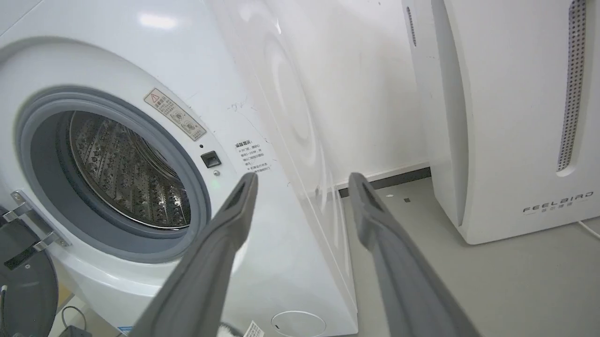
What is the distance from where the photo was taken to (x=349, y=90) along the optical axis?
0.733 meters

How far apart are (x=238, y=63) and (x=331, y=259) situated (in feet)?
1.148

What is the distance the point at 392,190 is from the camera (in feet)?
2.828

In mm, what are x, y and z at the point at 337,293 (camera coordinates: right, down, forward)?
(72, 231, 415)

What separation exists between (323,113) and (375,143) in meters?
0.211

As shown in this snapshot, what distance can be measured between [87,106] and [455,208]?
74.3cm

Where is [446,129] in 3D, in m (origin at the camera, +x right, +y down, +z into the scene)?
(0.303, -0.076, 0.466)

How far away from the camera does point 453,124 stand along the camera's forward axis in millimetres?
451

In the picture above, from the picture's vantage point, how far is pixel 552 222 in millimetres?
497

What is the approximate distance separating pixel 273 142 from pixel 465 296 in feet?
1.761

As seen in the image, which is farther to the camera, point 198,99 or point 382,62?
point 382,62

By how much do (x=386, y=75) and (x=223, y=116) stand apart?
59.9cm

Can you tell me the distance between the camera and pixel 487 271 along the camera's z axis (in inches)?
19.82

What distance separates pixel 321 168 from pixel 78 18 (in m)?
0.526

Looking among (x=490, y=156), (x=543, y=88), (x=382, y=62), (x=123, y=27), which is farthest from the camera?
(x=382, y=62)

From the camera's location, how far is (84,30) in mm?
245

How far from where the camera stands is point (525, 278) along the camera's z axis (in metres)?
0.460

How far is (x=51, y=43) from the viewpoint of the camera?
26.4 cm

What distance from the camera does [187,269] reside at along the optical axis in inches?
2.52

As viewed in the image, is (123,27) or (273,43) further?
(273,43)

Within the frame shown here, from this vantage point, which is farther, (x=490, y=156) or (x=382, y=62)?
(x=382, y=62)

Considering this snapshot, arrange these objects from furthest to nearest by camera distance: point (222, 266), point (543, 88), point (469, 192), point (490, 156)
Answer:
point (469, 192) → point (490, 156) → point (543, 88) → point (222, 266)

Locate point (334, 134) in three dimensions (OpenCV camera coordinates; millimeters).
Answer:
(129, -112, 809)
